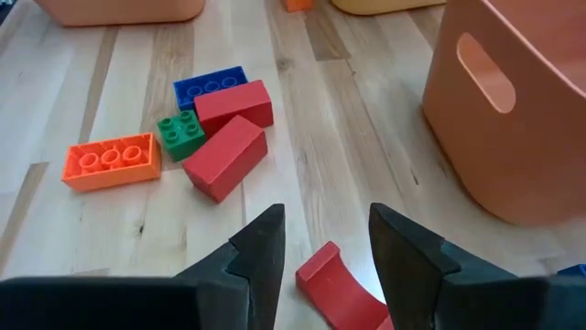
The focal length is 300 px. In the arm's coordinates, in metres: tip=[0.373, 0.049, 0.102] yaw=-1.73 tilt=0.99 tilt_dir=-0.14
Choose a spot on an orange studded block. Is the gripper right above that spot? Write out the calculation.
Orange studded block: at (108, 163)
Where the gripper would land: (317, 277)
Gap right in the image ≈ -0.154 m
Gap up in the image ≈ 0.084 m
Image right, in the arm's axes = (cos(yaw), sin(yaw)) = (cos(-1.73), sin(-1.73)) = (-0.159, -0.987)
Image up, in the arm's axes = (-sin(yaw), cos(yaw)) = (0.987, -0.159)
Move = gap right × image right + gap up × image up = -0.154 × (-0.159, -0.987) + 0.084 × (0.987, -0.159) = (0.107, 0.139) m
New position = tip + move = (0.373, 0.049) + (0.107, 0.139) = (0.480, 0.188) m
Distance to move = √(0.107² + 0.139²) = 0.175 m
Lined up (within 0.02 m)? 0.175 ≥ 0.02, so no
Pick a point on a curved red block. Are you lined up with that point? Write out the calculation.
Curved red block: at (352, 311)
Where the gripper would land: (317, 277)
Gap right in the image ≈ 0.020 m
Gap up in the image ≈ -0.014 m
Image right, in the arm's axes = (cos(yaw), sin(yaw)) = (cos(-1.73), sin(-1.73)) = (-0.159, -0.987)
Image up, in the arm's axes = (-sin(yaw), cos(yaw)) = (0.987, -0.159)
Move = gap right × image right + gap up × image up = 0.020 × (-0.159, -0.987) + (-0.014) × (0.987, -0.159) = (-0.017, -0.018) m
New position = tip + move = (0.373, 0.049) + (-0.017, -0.018) = (0.356, 0.031) m
Distance to move = √((-0.017)² + (-0.018)²) = 0.025 m
Lined up (within 0.02 m)? 0.025 ≥ 0.02, so no
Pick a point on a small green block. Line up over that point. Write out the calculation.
Small green block: at (179, 128)
Where the gripper would land: (317, 277)
Gap right in the image ≈ -0.109 m
Gap up in the image ≈ 0.121 m
Image right, in the arm's axes = (cos(yaw), sin(yaw)) = (cos(-1.73), sin(-1.73)) = (-0.159, -0.987)
Image up, in the arm's axes = (-sin(yaw), cos(yaw)) = (0.987, -0.159)
Move = gap right × image right + gap up × image up = -0.109 × (-0.159, -0.987) + 0.121 × (0.987, -0.159) = (0.137, 0.088) m
New position = tip + move = (0.373, 0.049) + (0.137, 0.088) = (0.510, 0.137) m
Distance to move = √(0.137² + 0.088²) = 0.163 m
Lined up already (within 0.02 m)? 0.163 ≥ 0.02, so no
